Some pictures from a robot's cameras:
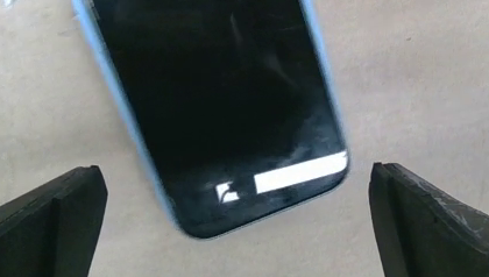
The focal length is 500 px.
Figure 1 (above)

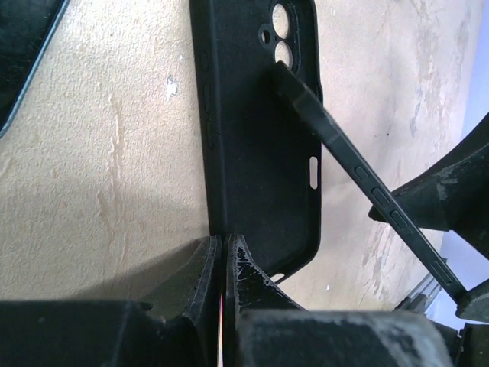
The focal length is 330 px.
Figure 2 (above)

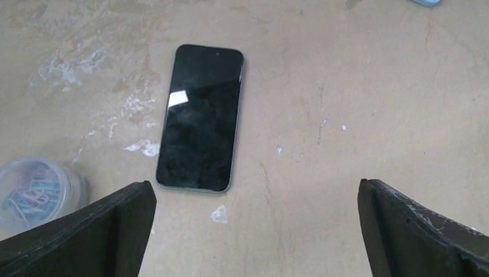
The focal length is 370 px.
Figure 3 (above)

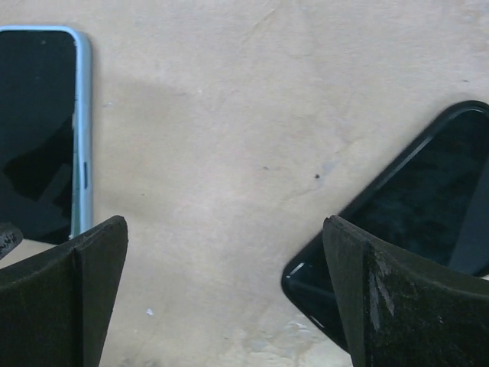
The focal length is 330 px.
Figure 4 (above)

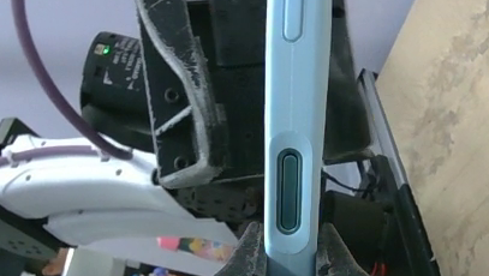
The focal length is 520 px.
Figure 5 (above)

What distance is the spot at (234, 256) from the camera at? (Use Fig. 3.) 0.345 meters
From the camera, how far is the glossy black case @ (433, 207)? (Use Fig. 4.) 0.181 meters
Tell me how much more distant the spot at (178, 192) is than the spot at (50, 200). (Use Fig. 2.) 0.037 meters
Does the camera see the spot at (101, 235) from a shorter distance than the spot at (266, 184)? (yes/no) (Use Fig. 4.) Yes
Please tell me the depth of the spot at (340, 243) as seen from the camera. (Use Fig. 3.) 0.348 meters
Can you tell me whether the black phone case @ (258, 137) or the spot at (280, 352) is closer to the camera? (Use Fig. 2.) The spot at (280, 352)
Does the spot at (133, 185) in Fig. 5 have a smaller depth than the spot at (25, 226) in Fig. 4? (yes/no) No
